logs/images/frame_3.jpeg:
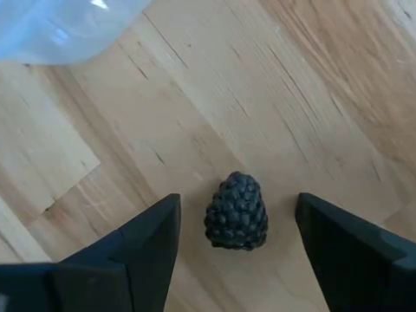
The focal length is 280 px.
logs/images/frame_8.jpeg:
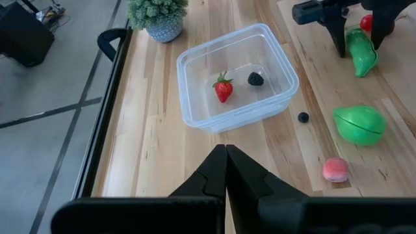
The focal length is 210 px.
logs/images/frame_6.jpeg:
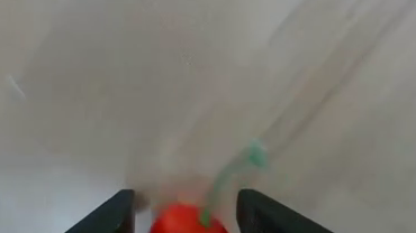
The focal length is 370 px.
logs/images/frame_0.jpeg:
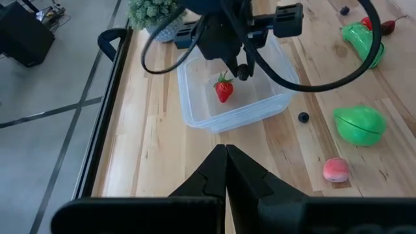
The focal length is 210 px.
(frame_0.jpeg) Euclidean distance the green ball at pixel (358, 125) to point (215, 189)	0.249 meters
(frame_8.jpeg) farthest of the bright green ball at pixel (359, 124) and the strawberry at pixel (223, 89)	The strawberry
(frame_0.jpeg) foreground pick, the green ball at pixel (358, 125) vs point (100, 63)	The green ball at pixel (358, 125)
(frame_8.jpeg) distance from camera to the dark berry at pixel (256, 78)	0.359 meters
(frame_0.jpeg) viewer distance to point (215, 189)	0.062 meters
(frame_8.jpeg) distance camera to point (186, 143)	0.357 meters
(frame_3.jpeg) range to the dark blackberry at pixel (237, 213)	0.094 meters
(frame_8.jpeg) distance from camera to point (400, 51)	0.313 meters
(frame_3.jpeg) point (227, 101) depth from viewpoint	0.115 meters
